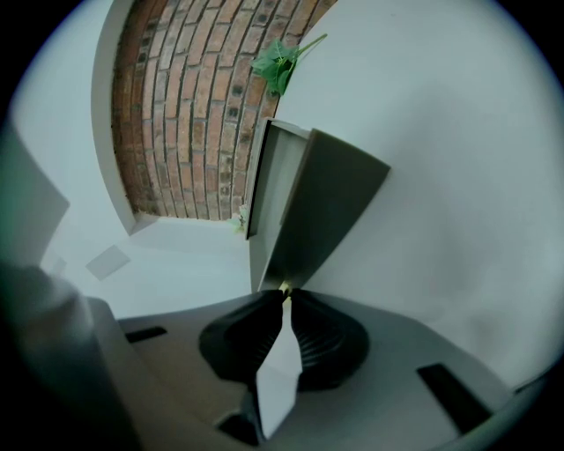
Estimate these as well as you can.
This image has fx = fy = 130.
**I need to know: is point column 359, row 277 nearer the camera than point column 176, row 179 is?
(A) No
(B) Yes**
B

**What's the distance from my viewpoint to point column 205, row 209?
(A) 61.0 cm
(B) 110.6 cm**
A

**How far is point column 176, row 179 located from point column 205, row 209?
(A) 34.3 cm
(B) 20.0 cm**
B

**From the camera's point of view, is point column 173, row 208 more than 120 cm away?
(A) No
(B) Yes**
A

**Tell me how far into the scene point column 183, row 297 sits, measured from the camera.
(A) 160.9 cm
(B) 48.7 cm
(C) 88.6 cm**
B

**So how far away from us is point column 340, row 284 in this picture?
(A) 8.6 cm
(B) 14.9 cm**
A

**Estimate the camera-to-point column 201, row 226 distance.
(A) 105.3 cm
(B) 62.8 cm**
B

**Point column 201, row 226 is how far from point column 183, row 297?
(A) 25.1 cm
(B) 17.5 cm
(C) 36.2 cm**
C

